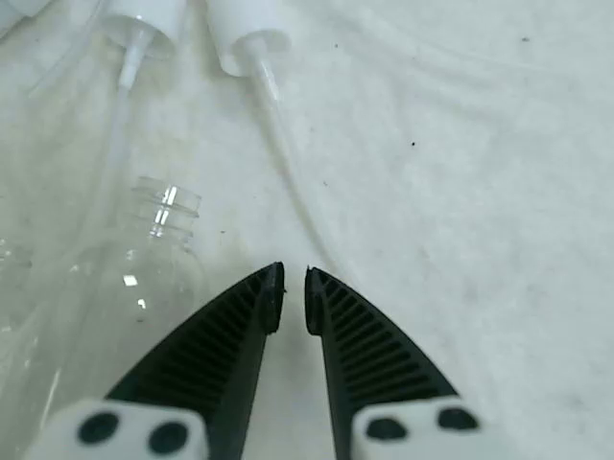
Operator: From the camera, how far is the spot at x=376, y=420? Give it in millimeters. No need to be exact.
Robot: 77 millimetres
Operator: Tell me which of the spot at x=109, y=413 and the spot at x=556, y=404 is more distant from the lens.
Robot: the spot at x=556, y=404
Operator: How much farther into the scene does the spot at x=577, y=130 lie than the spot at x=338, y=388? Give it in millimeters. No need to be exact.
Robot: 70 millimetres
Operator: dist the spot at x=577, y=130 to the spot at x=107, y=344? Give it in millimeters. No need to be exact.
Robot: 189 millimetres
